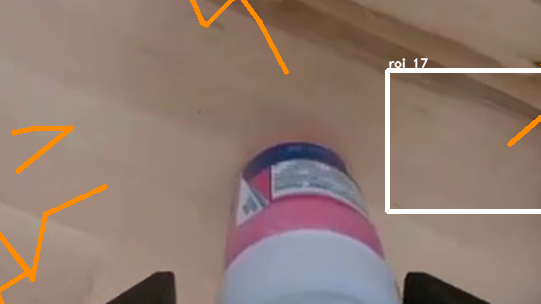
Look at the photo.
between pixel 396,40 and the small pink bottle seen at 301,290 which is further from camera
pixel 396,40
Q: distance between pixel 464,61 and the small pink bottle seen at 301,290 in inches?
3.7
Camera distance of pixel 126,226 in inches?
6.7
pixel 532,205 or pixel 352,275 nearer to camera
pixel 352,275
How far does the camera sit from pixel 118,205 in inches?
6.6
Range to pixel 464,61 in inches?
6.0
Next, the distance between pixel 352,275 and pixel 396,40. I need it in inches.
3.2
